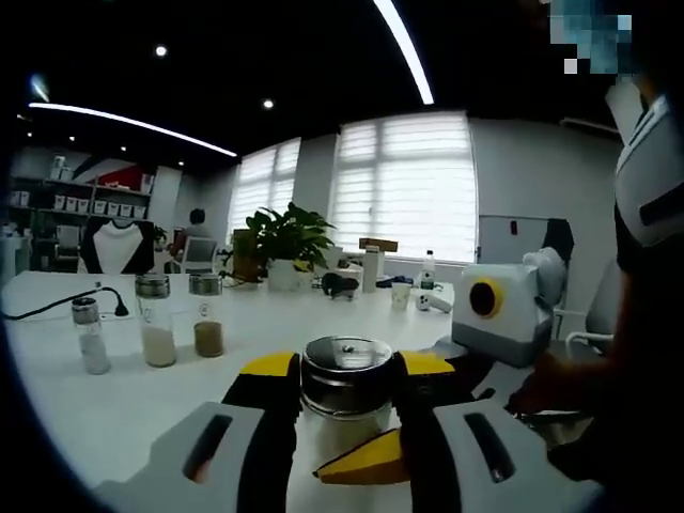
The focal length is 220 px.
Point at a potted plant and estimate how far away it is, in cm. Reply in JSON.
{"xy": [291, 239], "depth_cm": 87.0}
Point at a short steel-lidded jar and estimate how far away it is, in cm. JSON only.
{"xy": [347, 379], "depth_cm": 8.5}
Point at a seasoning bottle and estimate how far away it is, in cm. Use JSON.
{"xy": [205, 285], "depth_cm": 26.9}
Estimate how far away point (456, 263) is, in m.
1.970
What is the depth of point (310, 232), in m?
0.860
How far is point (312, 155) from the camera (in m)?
2.900
